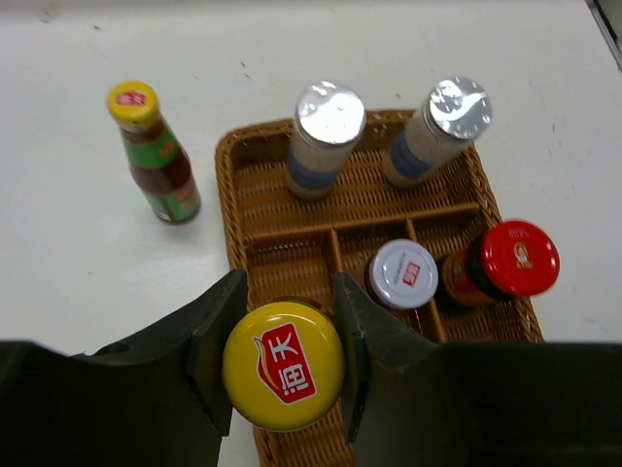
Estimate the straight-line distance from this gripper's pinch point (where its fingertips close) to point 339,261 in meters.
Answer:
0.233

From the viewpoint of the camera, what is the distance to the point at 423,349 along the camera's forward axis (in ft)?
0.240

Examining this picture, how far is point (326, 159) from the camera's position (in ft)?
1.101

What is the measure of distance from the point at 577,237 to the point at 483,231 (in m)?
0.175

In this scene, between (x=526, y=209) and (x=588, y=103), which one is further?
(x=588, y=103)

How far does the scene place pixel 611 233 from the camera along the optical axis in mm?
503

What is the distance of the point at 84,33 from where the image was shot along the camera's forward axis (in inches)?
19.07

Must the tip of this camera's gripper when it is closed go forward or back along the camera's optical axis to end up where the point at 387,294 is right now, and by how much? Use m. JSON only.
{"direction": "forward", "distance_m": 0.181}

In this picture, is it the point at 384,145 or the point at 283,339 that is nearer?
the point at 283,339

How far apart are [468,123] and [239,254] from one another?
0.785 feet

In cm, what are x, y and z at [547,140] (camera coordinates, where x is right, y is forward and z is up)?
(34.6, 53.6, 13.7)

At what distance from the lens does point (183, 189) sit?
1.173 feet

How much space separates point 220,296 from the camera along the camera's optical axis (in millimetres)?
113

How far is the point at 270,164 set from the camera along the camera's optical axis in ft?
1.497

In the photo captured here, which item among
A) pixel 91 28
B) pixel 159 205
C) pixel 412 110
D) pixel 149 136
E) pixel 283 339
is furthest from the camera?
pixel 91 28

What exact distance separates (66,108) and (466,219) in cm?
49.2

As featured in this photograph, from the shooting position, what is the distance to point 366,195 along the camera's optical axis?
46.5cm

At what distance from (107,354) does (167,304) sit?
350 millimetres

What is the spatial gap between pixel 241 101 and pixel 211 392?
451 millimetres

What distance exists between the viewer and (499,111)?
540 millimetres

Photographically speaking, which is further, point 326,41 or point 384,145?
point 326,41

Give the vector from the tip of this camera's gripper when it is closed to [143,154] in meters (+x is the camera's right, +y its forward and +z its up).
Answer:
(-0.118, 0.143, 0.080)

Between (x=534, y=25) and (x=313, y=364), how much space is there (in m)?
0.727

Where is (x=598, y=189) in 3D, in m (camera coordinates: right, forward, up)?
(0.408, 0.523, 0.066)

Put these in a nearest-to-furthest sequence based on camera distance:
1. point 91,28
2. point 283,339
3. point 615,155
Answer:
point 283,339 → point 91,28 → point 615,155

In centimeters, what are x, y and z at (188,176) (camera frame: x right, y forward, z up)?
(-10.7, 35.2, 5.6)

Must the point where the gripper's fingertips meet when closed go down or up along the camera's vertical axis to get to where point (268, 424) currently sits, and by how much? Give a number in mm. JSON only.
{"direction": "down", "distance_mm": 30}
